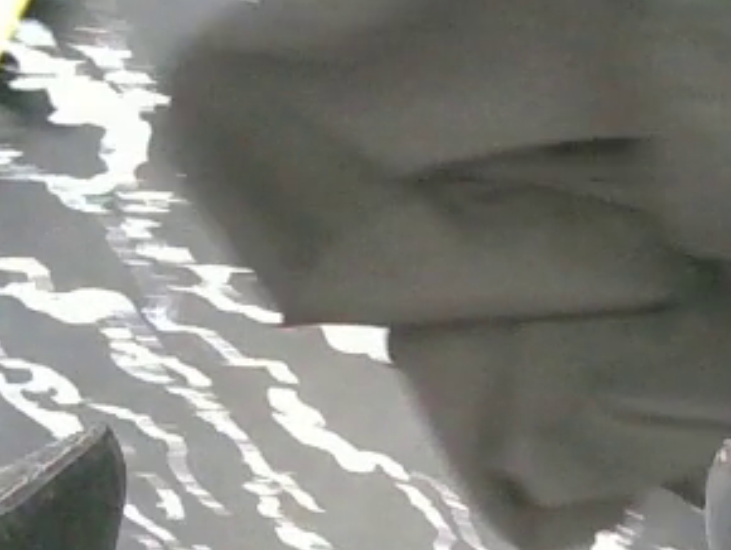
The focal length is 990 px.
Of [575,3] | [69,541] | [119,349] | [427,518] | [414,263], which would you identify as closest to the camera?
[69,541]

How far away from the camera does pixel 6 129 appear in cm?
45.3

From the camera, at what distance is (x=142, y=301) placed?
0.47 m

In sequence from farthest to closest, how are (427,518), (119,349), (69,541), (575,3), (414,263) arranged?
(119,349)
(427,518)
(414,263)
(575,3)
(69,541)

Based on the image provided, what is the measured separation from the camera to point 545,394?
35.5cm

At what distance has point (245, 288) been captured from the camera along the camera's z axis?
448 millimetres

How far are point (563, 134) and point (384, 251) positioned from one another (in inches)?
4.03

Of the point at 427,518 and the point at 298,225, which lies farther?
the point at 427,518

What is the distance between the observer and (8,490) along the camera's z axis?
0.390ft

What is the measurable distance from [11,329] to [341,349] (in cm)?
17.4

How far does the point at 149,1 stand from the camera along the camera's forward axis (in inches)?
17.59

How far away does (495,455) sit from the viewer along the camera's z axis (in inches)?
14.68

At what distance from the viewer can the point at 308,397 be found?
1.458 feet

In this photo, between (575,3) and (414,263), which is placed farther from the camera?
(414,263)

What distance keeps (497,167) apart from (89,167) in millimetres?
228

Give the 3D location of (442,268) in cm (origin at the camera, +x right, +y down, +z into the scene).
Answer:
(2.7, -0.2, 34.4)

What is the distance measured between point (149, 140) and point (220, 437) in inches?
5.49

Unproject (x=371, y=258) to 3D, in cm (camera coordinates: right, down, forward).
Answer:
(0.3, -0.5, 34.8)

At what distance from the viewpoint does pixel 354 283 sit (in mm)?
354

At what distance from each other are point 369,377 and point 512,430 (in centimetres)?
8.8

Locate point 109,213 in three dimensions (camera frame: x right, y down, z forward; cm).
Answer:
(-11.8, -2.8, 46.7)

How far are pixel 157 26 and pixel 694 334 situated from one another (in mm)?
267
